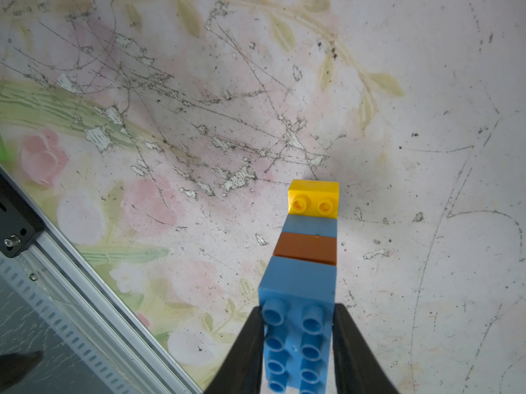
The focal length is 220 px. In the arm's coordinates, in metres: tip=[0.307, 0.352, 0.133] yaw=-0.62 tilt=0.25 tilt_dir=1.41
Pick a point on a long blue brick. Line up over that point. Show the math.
Long blue brick: pixel (298, 283)
Where the gripper would land: (296, 319)
Gap right in the picture ≈ 0.001 m
Gap up in the picture ≈ 0.016 m
Picture right, in the arm's axes = (cos(yaw), sin(yaw)) = (cos(-0.62), sin(-0.62)) = (0.814, -0.581)
Picture up, in the arm's axes = (-sin(yaw), cos(yaw)) = (0.581, 0.814)
Move = gap right × picture right + gap up × picture up = 0.001 × (0.814, -0.581) + 0.016 × (0.581, 0.814) = (0.010, 0.012) m
Target = tip + move = (0.307, 0.352) + (0.010, 0.012) = (0.317, 0.364) m
Length of the move = √(0.010² + 0.012²) = 0.016 m
Lined up before the move (within 0.02 m)? 0.016 < 0.02, so yes
